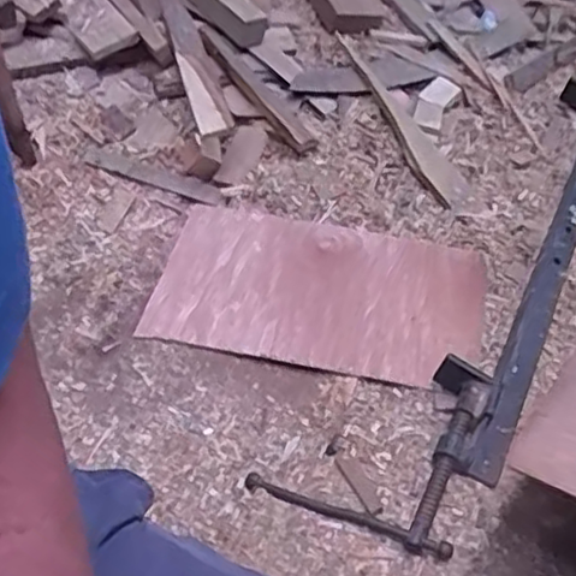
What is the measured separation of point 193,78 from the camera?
1.144 metres

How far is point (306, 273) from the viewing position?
1010 mm

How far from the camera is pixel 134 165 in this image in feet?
3.716

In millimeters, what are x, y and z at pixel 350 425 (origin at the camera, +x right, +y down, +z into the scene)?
(70, 154, 843)

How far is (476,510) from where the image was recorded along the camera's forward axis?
0.760 metres

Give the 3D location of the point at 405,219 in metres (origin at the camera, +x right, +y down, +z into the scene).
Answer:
(0.176, -0.102, 1.120)

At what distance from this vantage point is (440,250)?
1062mm

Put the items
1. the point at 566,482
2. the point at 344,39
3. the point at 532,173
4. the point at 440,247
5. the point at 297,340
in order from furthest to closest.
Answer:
the point at 344,39 → the point at 532,173 → the point at 440,247 → the point at 297,340 → the point at 566,482

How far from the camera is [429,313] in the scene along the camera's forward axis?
3.191 ft

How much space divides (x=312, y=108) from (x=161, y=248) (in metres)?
0.365

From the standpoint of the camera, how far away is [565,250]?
3.501 feet

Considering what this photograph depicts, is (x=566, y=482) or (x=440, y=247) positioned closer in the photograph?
(x=566, y=482)

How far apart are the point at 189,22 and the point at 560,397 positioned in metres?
0.896

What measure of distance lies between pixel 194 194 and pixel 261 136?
0.146m

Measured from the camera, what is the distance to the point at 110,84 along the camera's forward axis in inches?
46.93

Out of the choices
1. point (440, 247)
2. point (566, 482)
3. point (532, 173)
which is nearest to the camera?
point (566, 482)

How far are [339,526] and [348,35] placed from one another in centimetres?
89.9

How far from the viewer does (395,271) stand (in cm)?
101.1

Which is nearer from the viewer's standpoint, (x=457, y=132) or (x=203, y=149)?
(x=203, y=149)

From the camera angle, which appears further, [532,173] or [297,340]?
[532,173]

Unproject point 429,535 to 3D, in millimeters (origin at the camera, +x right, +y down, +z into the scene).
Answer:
(140, 245, 736)

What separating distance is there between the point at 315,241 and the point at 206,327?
8.15 inches

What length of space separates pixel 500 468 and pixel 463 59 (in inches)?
34.28
